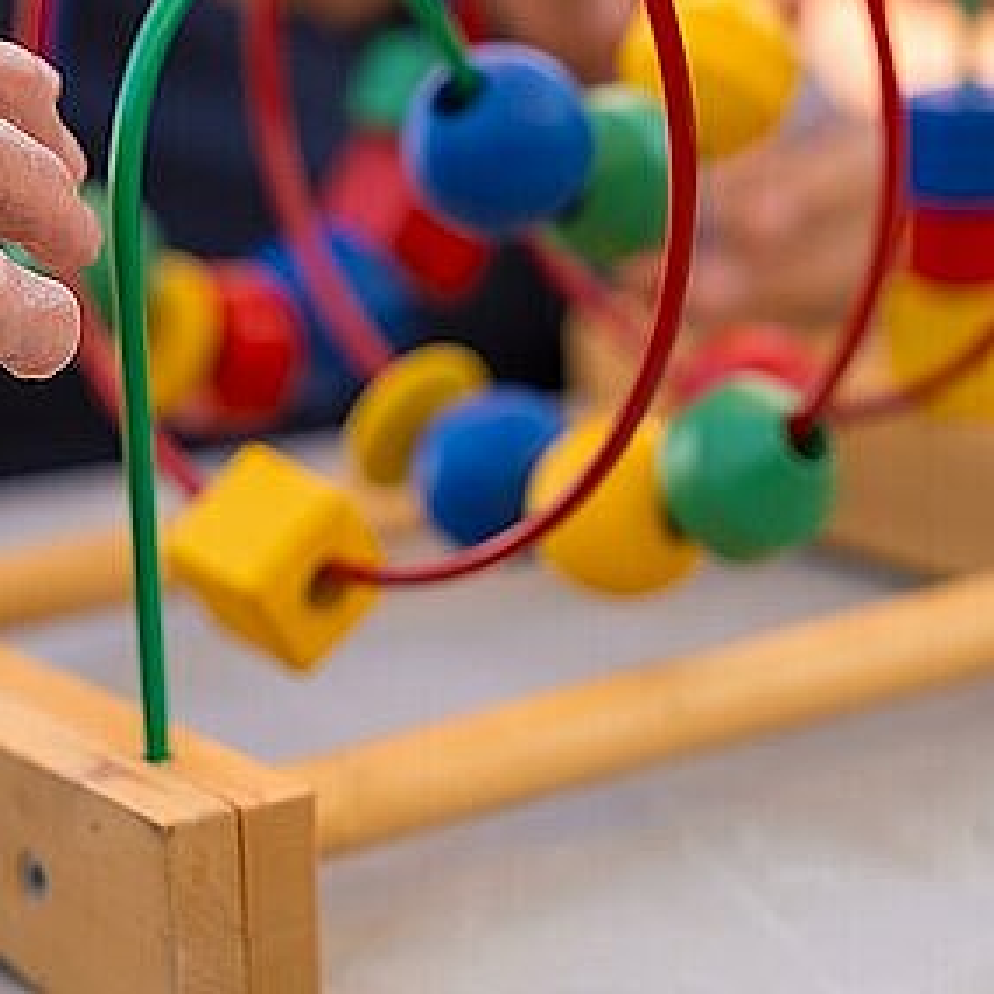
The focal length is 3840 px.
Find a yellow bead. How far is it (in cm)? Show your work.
Position in the image: (274, 554)
Endpoints: (222, 474), (334, 645)
Size in pixels = sqrt((334 - 222)^2 + (645 - 474)^2) = 204 px
Physical size ≈ 3.4 cm
Depth = focal length * physical size / size in pixels = 3840 * 3.4 / 204 = 64.0 cm
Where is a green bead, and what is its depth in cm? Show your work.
Position in the image: (747, 474)
Endpoints: (694, 404), (799, 544)
Size in pixels = sqrt((799 - 694)^2 + (544 - 404)^2) = 175 px
Physical size ≈ 3.0 cm
Depth = focal length * physical size / size in pixels = 3840 * 3.0 / 175 = 65.8 cm
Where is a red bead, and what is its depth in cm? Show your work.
Position in the image: (404, 218)
Endpoints: (341, 155), (470, 288)
Size in pixels = sqrt((470 - 341)^2 + (288 - 155)^2) = 185 px
Physical size ≈ 4.0 cm
Depth = focal length * physical size / size in pixels = 3840 * 4.0 / 185 = 83.0 cm
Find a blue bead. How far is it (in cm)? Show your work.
Position in the image: (502, 141)
Endpoints: (421, 190), (582, 92)
Size in pixels = sqrt((582 - 421)^2 + (190 - 92)^2) = 188 px
Physical size ≈ 3.2 cm
Depth = focal length * physical size / size in pixels = 3840 * 3.2 / 188 = 65.4 cm
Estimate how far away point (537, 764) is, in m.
0.628
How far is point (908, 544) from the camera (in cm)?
78.1
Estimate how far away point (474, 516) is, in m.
0.708
